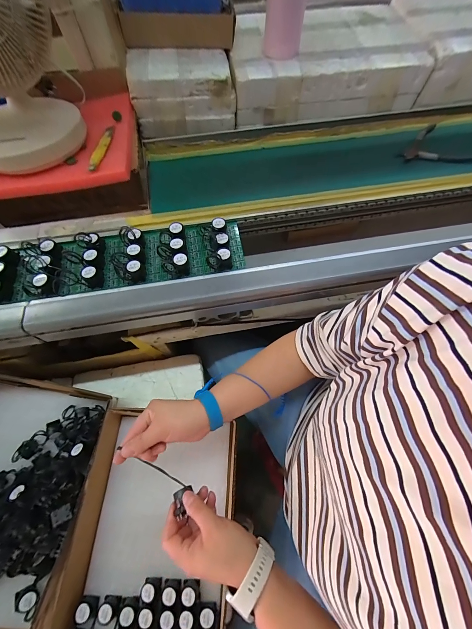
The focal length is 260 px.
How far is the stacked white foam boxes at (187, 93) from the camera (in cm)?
58.5
